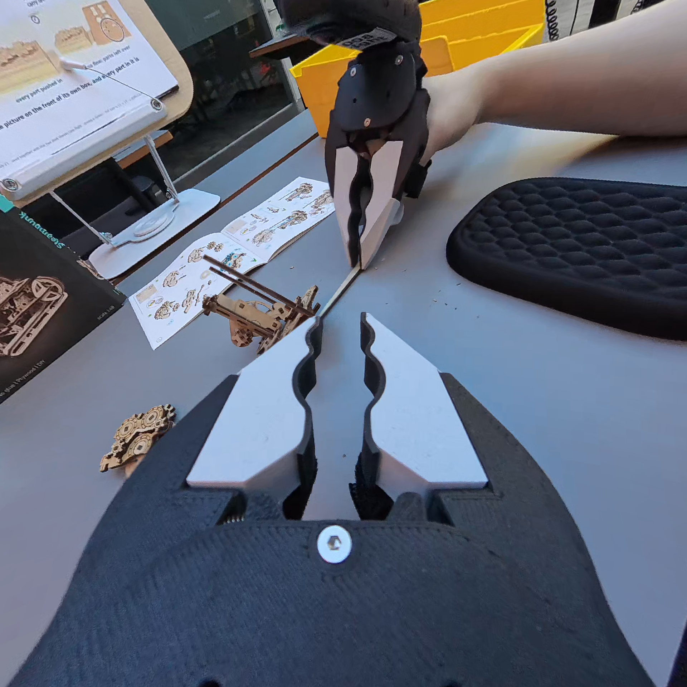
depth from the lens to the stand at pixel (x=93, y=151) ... 0.353 meters
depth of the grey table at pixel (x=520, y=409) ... 0.165 meters
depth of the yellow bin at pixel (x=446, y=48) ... 0.300 meters
